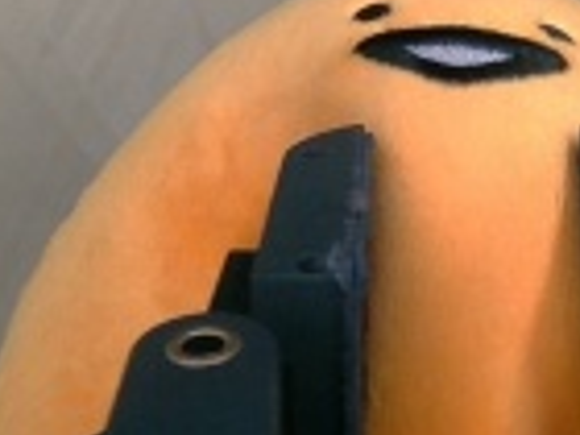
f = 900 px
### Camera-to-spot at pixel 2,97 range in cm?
18.0

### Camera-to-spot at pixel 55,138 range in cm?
20.3

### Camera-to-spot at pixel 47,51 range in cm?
19.0

